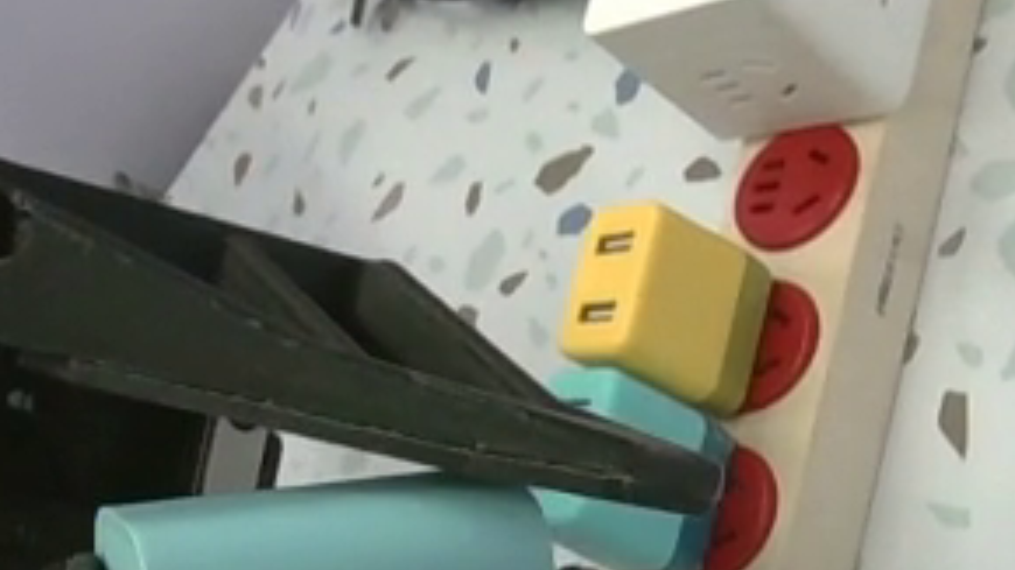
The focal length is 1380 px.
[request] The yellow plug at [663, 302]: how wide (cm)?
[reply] around 4.9 cm
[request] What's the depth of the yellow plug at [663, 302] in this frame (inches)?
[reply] around 12.8 in
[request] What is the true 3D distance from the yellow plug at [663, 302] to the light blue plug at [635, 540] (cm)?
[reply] around 5.6 cm
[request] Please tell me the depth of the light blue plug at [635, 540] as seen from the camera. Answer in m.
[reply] around 0.322 m
